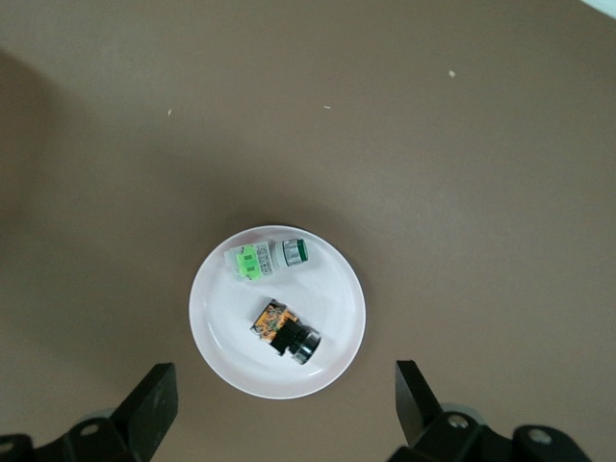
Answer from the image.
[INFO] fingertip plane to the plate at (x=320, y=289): 229 mm
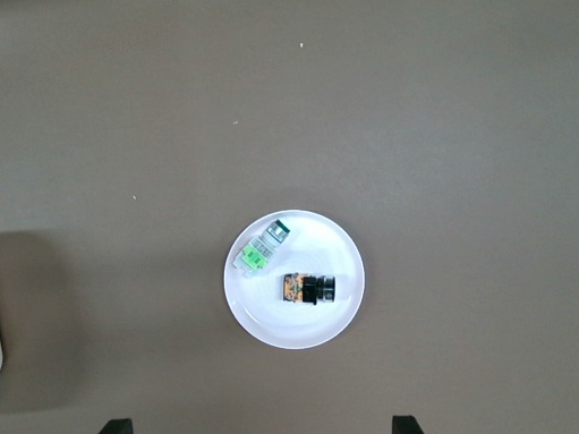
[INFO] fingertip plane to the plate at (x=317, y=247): 427 mm
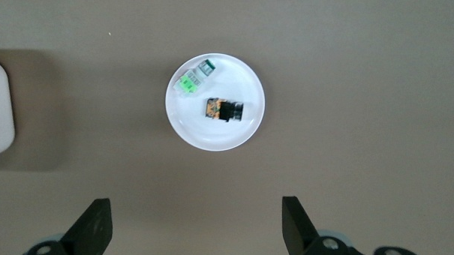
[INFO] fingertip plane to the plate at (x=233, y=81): 388 mm
